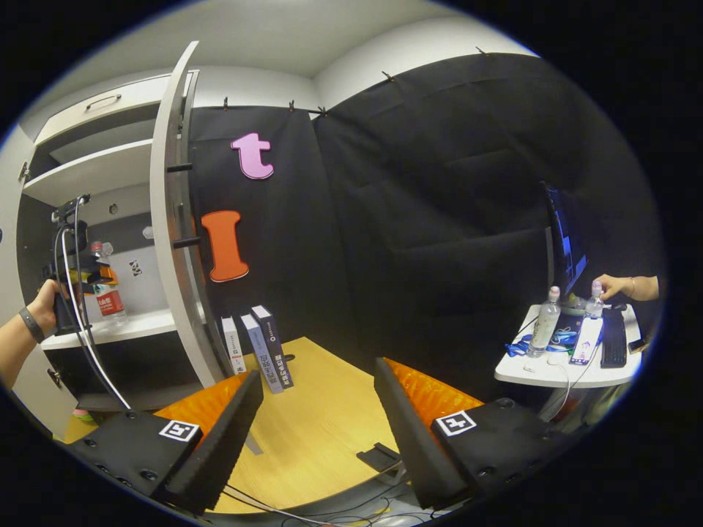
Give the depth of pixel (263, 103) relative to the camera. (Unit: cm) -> 106.3 cm
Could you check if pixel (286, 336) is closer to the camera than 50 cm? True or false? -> false
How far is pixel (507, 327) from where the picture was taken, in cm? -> 75.8 cm
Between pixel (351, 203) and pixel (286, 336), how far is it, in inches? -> 31.5 in
